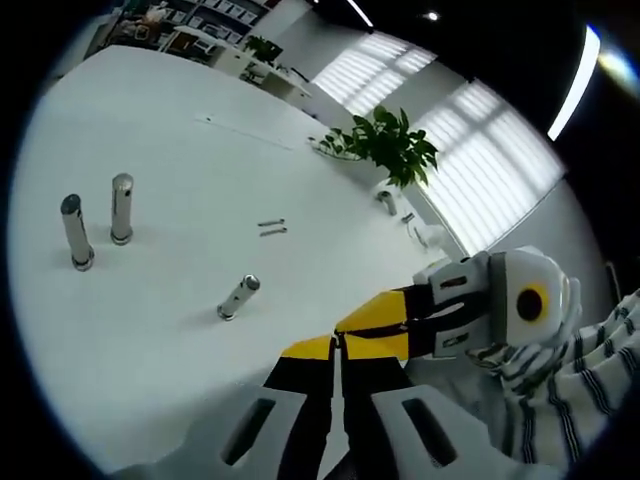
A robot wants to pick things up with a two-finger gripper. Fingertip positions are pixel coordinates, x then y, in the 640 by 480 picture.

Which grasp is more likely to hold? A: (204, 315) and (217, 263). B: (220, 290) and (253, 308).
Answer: B

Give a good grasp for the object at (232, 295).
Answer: [[221, 282], [253, 313]]

